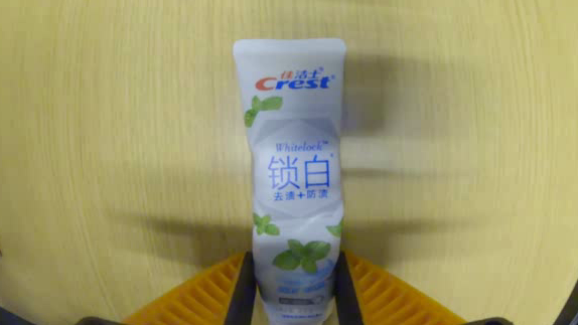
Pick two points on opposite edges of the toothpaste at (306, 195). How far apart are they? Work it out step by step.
Physical size ~ 3.2 cm
Endpoints: (253, 195), (341, 195)
Size in the image = 341 - 253 = 88 px
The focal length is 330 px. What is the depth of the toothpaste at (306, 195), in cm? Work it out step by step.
Depth = focal length * physical size / size in the image = 330 * 3.2 / 88 = 12.0 cm
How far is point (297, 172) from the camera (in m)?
0.117
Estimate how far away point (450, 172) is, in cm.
12.7
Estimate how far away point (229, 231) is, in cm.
13.4
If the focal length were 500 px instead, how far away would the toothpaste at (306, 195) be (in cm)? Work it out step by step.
Depth = focal length * physical size / size in the image = 500 * 3.2 / 88 = 18.2 cm
